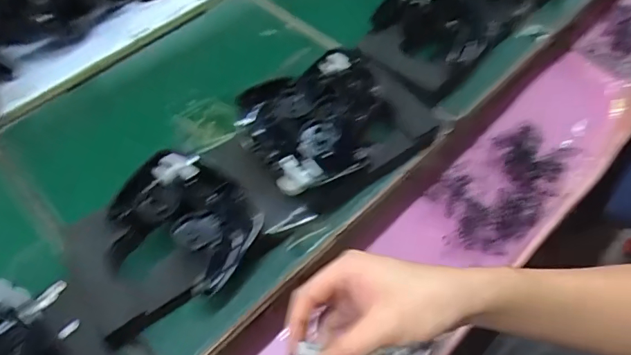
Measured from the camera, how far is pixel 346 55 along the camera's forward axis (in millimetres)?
531

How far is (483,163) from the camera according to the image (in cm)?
60.6

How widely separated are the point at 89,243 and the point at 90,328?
0.283 ft

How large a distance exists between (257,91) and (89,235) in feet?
0.719

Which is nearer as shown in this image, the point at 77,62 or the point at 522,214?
the point at 522,214

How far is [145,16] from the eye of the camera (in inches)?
27.05

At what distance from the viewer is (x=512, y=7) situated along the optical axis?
60.3 cm

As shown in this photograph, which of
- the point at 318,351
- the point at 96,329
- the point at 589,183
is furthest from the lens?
the point at 589,183

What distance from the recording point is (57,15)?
64.8 centimetres

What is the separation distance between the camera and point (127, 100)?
60.9cm

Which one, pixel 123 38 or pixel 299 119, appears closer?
pixel 299 119

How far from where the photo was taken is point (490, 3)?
0.597 m

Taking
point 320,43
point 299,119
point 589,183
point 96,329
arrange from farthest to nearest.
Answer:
point 320,43, point 589,183, point 299,119, point 96,329

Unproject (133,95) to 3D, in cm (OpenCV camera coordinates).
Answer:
(-24.2, -10.9, 61.2)

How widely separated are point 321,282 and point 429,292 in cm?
8.3

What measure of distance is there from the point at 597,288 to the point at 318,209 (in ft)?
0.818

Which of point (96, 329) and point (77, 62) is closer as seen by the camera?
point (96, 329)

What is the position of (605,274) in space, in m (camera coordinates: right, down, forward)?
(0.244, 0.081, 0.388)

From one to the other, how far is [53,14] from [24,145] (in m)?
0.199

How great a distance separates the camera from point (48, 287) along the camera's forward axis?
16.59 inches

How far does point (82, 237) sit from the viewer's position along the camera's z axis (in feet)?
1.489

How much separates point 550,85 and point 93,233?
2.090 ft

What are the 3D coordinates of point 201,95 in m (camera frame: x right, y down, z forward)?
(-0.144, -0.104, 0.584)
